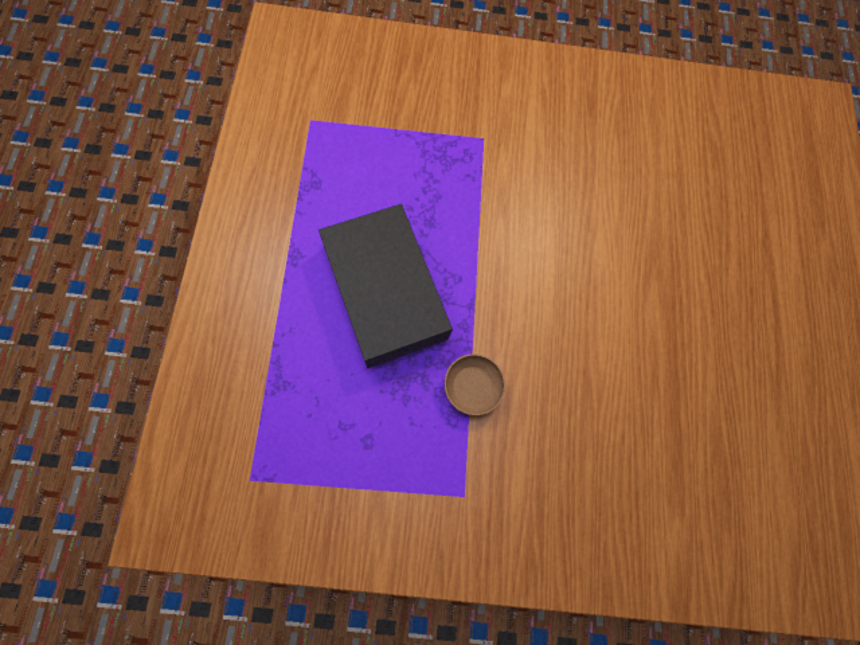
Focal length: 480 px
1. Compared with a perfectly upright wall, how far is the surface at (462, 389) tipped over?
89 degrees.
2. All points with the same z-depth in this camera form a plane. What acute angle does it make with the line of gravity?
74 degrees.
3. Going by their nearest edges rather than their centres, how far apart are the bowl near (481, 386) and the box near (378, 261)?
3.7 cm.
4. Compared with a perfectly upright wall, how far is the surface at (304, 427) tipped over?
90 degrees.
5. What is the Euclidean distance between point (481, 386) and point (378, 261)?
24.6 cm.
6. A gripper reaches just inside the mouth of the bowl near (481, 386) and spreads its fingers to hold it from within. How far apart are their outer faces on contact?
8.6 cm.
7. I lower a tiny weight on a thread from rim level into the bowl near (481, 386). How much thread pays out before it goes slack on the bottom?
2.3 cm.
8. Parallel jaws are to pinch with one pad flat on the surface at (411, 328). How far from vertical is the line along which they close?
0 degrees.
